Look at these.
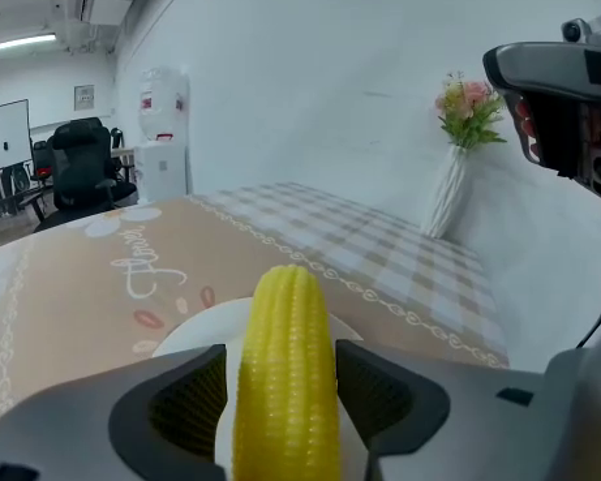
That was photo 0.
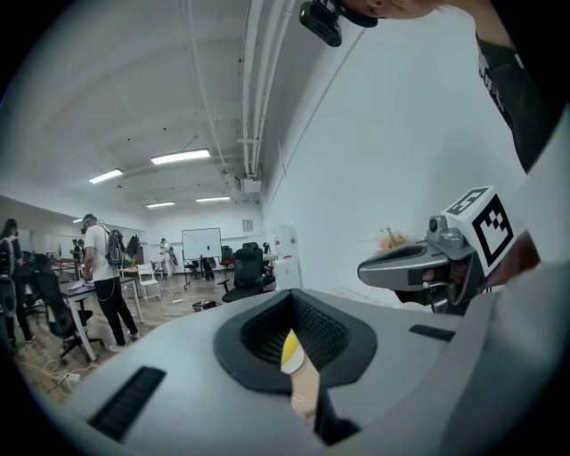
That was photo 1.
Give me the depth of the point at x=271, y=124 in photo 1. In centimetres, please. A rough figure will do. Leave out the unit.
241
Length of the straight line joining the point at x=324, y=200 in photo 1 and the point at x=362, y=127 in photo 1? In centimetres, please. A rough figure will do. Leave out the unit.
58
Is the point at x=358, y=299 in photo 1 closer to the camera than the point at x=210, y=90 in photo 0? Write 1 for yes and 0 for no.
1
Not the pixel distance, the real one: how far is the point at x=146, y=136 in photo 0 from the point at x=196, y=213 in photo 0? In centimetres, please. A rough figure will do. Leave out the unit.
122
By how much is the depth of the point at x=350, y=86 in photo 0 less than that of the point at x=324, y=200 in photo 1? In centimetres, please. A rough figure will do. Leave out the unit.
54
